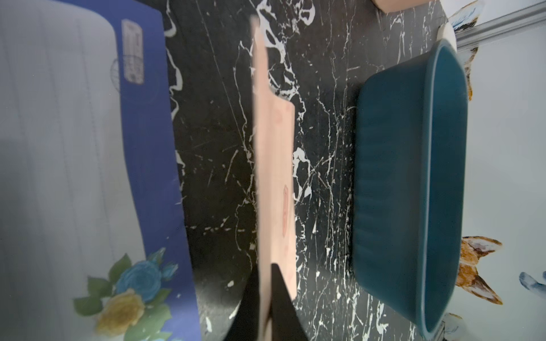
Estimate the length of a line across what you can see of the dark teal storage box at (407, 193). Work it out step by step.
True size ≈ 20.1 cm
Endpoints: (402, 315), (414, 58)
Size in the image = √((414 − 402)² + (315 − 58)²) = 257 px
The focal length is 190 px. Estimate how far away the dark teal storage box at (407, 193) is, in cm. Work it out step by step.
Depth = focal length × true size ÷ size in the image = 190 × 20.1 ÷ 257 = 14.9 cm
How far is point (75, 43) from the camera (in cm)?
6.9
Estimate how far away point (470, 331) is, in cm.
49.4
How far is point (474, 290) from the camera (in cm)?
49.1
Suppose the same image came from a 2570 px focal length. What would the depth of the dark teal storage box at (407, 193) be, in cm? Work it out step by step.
Depth = focal length × true size ÷ size in the image = 2570 × 20.1 ÷ 257 = 201.0 cm
